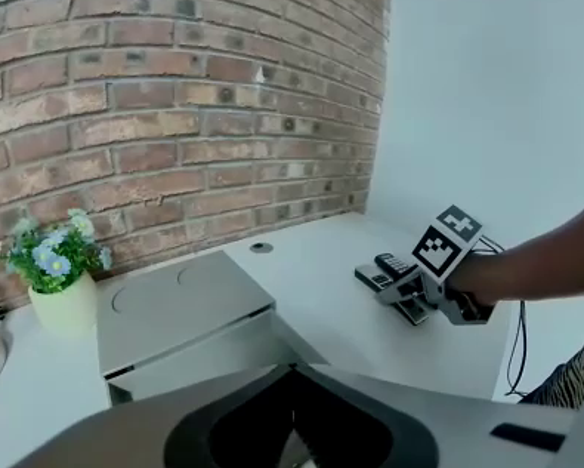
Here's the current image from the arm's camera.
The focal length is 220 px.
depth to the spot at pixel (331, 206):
0.794 m
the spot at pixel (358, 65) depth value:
0.633 m
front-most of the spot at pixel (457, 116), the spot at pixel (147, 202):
The spot at pixel (147, 202)
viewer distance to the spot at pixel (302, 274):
0.463 m
